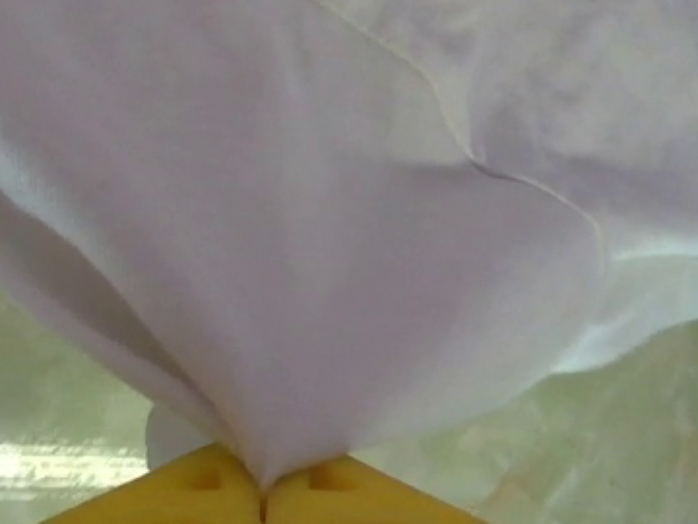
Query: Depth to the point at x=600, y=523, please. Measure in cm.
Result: 38.6 cm
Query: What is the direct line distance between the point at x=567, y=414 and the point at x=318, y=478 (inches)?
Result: 11.5 in
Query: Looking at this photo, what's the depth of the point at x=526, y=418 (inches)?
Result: 13.4 in
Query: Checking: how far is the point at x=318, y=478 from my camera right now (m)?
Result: 0.085 m
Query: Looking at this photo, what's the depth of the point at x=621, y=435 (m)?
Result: 0.383 m
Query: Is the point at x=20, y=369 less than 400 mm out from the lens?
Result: yes
